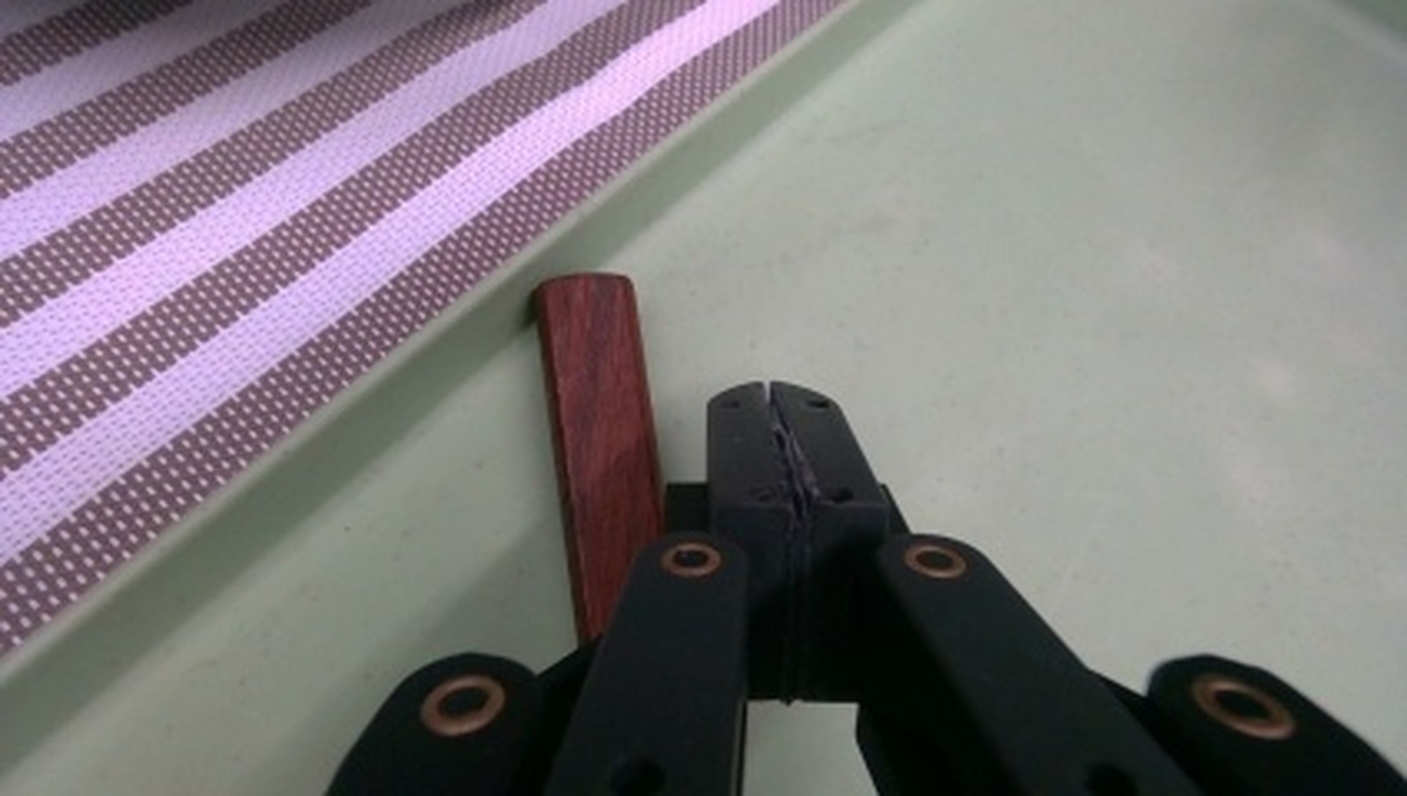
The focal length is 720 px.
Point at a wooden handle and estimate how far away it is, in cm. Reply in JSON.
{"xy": [589, 323], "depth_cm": 12.0}
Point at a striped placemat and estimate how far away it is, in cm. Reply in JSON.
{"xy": [290, 160], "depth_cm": 13.4}
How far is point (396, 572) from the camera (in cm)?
10.6
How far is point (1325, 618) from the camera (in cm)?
12.7
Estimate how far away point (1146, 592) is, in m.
0.124
